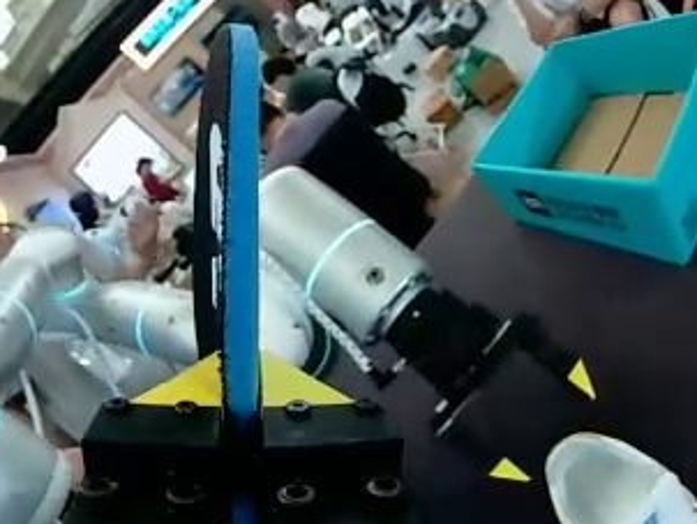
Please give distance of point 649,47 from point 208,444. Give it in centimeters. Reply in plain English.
My estimate is 78.9 cm.
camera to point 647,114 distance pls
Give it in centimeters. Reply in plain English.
I'd say 66.4 cm.
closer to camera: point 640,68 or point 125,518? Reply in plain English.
Looks like point 125,518.
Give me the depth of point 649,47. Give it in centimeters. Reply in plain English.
59.0 cm or so.
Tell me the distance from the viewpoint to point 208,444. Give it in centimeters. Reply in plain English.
7.7 cm.
